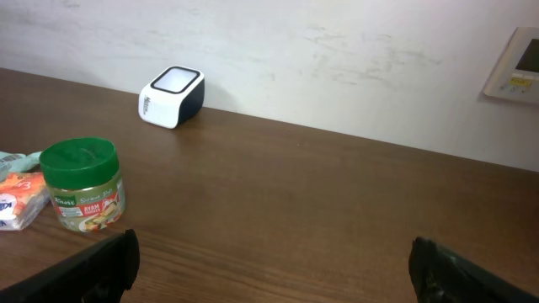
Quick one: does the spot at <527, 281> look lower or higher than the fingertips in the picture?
lower

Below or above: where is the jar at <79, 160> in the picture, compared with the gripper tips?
above

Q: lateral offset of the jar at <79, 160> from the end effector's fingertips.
18.6 centimetres to the left

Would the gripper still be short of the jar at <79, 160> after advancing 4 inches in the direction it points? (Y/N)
Y

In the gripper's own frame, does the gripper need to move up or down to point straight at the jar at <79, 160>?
down

